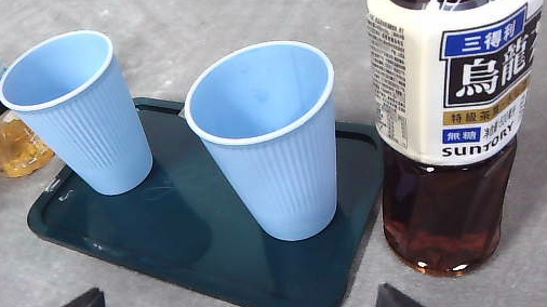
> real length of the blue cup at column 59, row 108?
4.7 inches
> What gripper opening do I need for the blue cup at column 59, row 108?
2.8 inches
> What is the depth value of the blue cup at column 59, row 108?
12.2 inches
